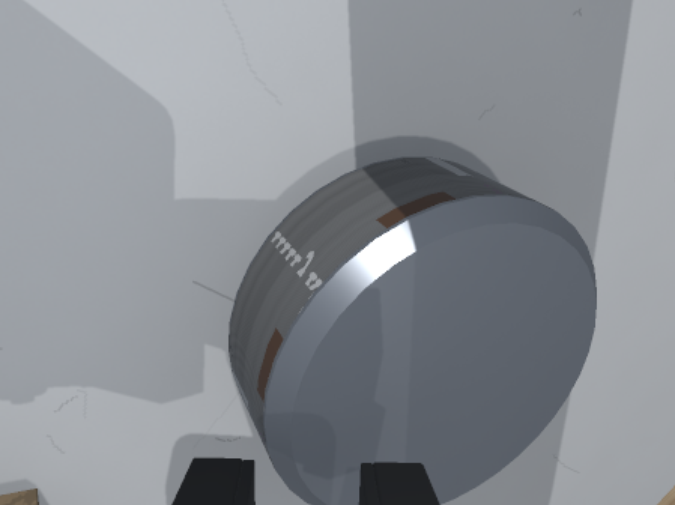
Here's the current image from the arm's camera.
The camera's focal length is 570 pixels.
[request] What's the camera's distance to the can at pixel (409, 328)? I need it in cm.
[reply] 11.1 cm
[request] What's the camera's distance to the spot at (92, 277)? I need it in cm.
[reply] 11.6 cm
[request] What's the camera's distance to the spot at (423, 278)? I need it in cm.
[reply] 10.7 cm
